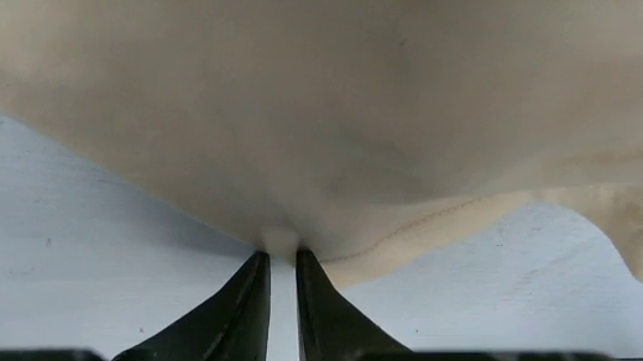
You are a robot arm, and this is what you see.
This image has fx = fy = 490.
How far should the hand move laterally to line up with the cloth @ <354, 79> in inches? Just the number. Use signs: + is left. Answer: -0.6
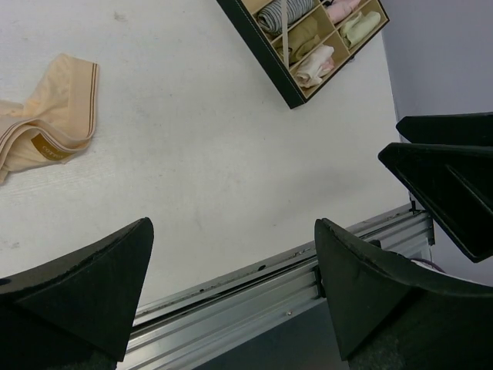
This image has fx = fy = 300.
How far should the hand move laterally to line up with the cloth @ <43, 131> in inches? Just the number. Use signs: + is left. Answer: 9.4
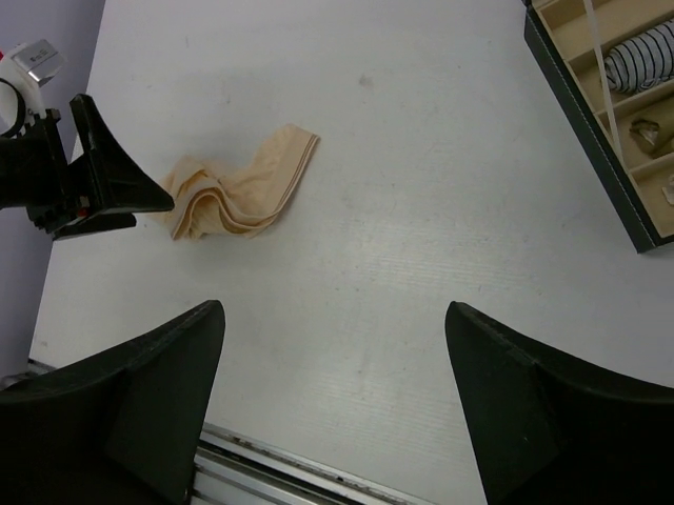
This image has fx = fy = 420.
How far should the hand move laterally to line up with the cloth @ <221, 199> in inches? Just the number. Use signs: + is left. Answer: 5.0
